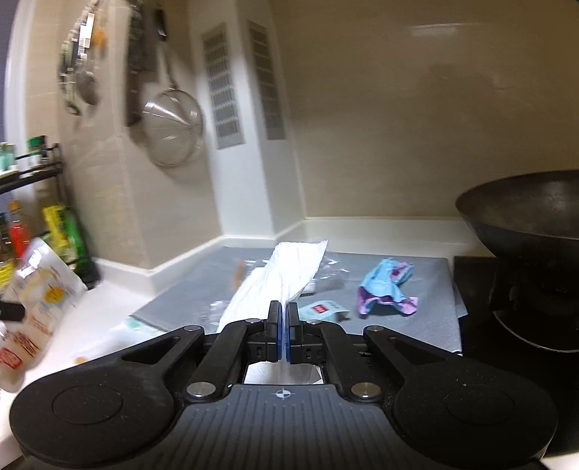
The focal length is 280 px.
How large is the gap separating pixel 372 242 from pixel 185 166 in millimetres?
459

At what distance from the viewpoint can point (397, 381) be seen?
60mm

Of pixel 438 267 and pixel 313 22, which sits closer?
pixel 438 267

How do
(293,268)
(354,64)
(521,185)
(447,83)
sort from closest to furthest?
1. (293,268)
2. (521,185)
3. (447,83)
4. (354,64)

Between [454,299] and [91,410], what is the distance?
0.372 meters

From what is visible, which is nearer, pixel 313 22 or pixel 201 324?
pixel 201 324

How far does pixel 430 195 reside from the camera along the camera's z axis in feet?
1.810

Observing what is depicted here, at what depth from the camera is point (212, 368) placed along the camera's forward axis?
0.064 metres

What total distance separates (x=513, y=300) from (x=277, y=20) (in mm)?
788

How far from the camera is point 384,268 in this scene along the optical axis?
0.395 m

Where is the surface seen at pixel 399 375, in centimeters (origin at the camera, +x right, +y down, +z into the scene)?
(2.8, 3.5, 6.0)

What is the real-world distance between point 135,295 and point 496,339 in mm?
647

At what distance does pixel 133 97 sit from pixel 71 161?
1.146 ft

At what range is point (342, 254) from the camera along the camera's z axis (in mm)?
539

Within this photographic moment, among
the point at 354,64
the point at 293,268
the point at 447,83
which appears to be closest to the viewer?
the point at 293,268

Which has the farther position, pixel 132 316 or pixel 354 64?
pixel 354 64

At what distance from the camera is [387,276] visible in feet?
1.207

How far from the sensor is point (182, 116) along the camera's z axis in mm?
492

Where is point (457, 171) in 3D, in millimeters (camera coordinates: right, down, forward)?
(356, -137, 506)

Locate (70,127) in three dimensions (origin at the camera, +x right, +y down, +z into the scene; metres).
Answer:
(-0.596, -0.301, 0.547)

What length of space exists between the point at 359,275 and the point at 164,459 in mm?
448

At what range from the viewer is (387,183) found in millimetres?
594

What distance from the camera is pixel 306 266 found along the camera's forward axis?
0.529ft
